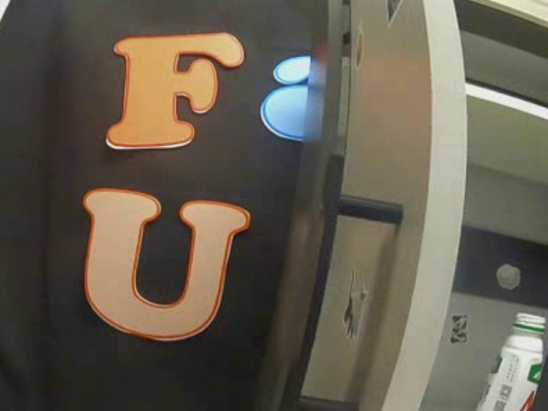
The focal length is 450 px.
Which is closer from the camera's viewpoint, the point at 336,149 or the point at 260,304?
the point at 336,149

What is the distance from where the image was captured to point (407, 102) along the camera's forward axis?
203mm

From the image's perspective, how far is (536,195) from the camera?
722 mm

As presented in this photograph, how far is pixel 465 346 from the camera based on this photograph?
2.180 ft

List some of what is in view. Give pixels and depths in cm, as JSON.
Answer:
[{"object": "white bottle", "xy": [504, 396], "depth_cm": 39.4}]

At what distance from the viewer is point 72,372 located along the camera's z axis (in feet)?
2.507

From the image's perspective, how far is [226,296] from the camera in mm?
810

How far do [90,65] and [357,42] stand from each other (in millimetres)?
717

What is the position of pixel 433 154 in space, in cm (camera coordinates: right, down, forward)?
(6.1, -2.3, 16.0)

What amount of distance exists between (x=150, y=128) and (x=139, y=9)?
382 mm

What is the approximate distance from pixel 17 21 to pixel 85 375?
0.964m

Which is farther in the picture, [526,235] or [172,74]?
[172,74]

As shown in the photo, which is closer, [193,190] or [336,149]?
[336,149]

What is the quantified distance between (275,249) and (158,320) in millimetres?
271

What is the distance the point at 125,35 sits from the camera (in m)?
0.922

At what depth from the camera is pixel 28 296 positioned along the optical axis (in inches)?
30.52

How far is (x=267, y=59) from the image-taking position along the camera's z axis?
0.917 metres

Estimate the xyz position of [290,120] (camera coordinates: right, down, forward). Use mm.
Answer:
(39, -191, 868)
